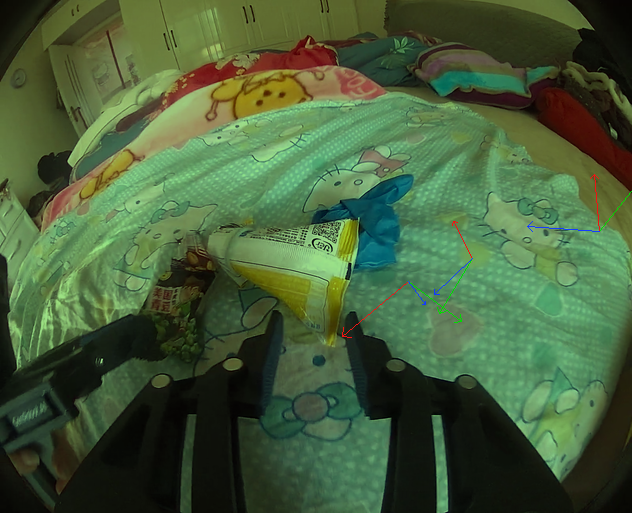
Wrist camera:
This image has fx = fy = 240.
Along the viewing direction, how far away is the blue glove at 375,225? 0.143 meters.
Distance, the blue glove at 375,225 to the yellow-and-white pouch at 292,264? 0.057 meters.
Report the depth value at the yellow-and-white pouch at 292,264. 0.126 meters.
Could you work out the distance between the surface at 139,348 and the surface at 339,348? 0.111 meters.
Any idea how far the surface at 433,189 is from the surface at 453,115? 0.269 meters.
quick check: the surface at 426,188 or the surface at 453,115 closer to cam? The surface at 426,188.
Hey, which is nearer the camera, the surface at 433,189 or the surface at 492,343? The surface at 492,343.
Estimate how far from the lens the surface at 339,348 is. 0.123 meters.
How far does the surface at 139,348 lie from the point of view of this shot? 0.100 meters.
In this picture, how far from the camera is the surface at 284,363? 0.120 meters.
